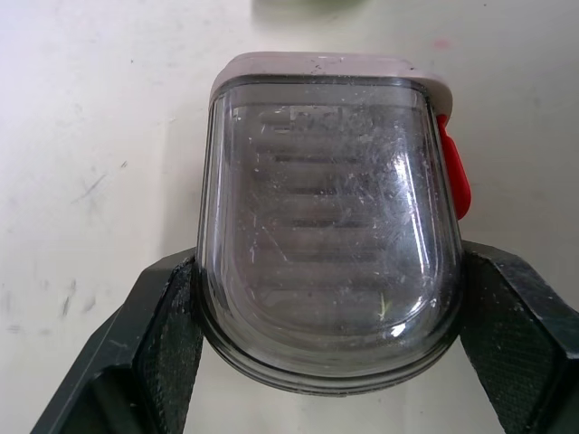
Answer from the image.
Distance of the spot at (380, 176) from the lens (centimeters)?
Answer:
About 8.6 cm
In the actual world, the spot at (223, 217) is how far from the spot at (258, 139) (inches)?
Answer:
About 0.9 in
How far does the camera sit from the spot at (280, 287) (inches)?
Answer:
About 3.0 in
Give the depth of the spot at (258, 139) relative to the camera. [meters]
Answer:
About 0.090 m
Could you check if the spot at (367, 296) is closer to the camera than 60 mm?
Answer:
No
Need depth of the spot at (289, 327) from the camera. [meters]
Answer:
About 0.075 m
